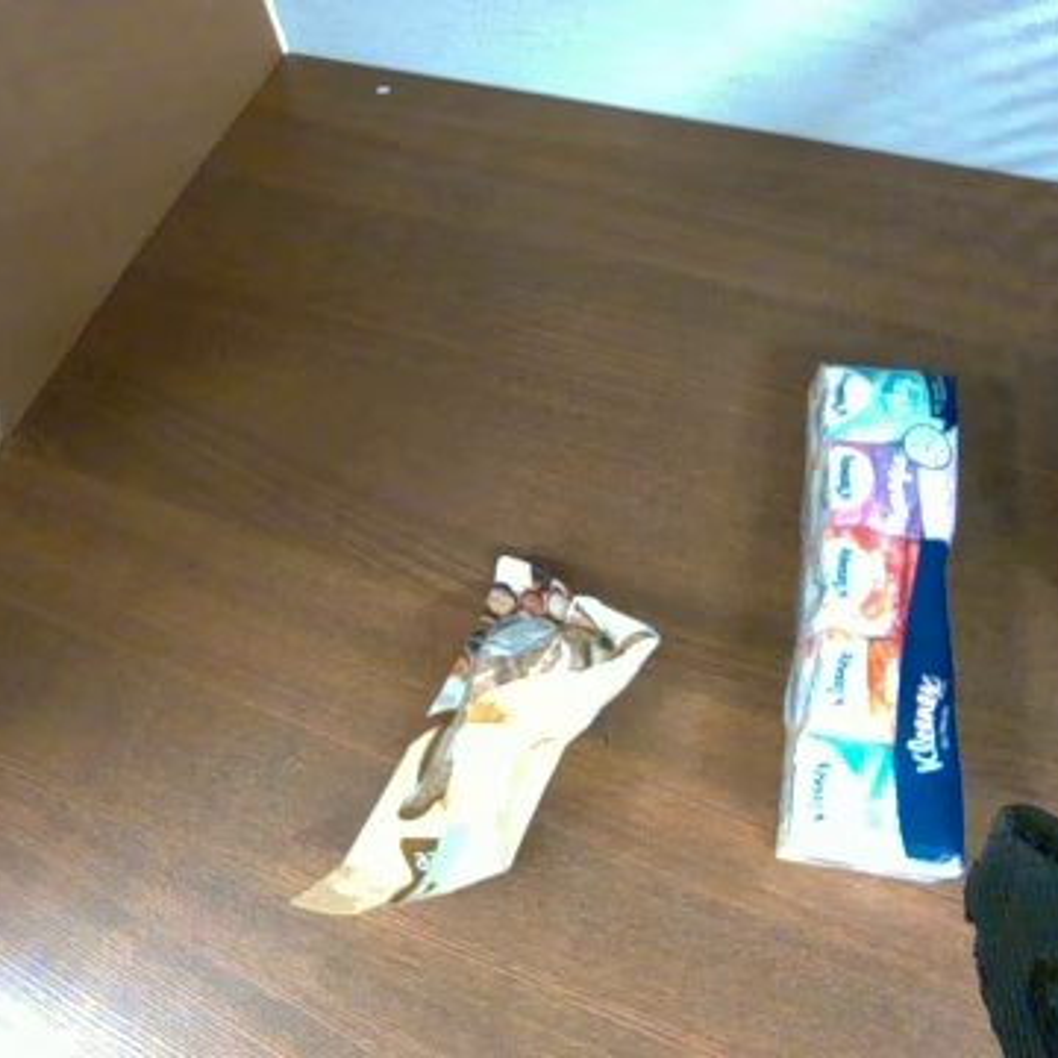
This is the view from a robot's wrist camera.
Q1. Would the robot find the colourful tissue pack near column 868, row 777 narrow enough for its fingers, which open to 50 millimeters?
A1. no

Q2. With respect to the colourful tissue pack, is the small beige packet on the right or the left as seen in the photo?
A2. left

